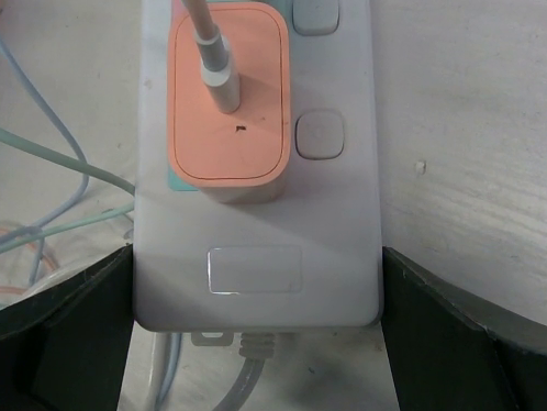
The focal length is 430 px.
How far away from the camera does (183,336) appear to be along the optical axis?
191mm

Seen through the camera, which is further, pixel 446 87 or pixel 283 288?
pixel 446 87

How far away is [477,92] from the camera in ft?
0.495

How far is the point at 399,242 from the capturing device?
6.16 inches

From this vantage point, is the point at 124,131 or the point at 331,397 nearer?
the point at 331,397

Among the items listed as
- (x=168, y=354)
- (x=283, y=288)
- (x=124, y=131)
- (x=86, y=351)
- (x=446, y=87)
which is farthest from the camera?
(x=124, y=131)

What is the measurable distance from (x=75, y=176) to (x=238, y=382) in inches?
5.60

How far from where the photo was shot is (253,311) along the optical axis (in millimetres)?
131

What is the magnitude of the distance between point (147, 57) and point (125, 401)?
0.155 meters

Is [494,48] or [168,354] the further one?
[168,354]

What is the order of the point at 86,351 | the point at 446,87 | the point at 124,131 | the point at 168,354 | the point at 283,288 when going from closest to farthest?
the point at 86,351, the point at 283,288, the point at 446,87, the point at 168,354, the point at 124,131

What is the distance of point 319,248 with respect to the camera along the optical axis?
132 mm

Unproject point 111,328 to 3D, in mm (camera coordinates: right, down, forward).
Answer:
(-45, 34, 117)

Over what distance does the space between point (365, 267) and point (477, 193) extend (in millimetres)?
50

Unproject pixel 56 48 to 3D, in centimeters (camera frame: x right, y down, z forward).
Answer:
(-12.7, -9.1, 24.7)

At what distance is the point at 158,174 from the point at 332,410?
0.106 metres

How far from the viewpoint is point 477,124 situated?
0.150 meters

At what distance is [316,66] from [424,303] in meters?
0.080

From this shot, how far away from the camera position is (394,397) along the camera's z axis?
15.1cm

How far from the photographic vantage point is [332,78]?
139 millimetres

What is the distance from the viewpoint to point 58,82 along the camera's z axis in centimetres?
24.3

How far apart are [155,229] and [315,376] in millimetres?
83

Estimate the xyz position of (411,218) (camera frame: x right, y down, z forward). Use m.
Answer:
(0.049, 0.005, 0.156)
